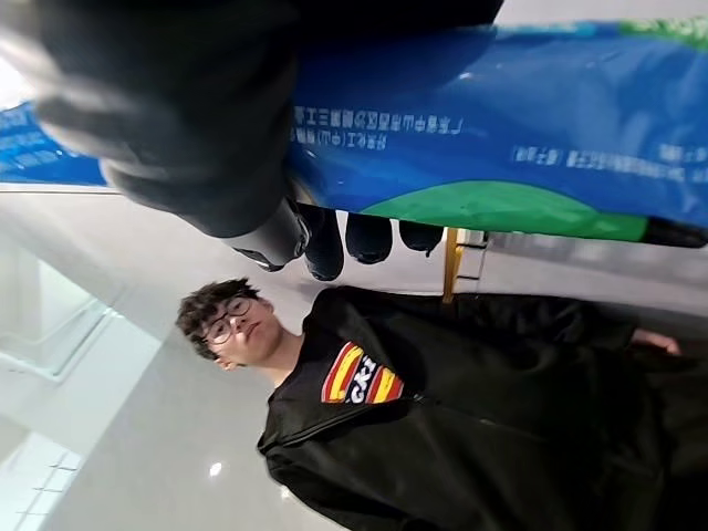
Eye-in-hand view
depth of the spot at [564, 219]: 0.078 m
depth to the spot at [539, 248]: 0.487 m
the spot at [224, 320] depth estimate: 0.703 m
spatial distance the spot at [500, 290] to the spot at [564, 219]: 0.544 m
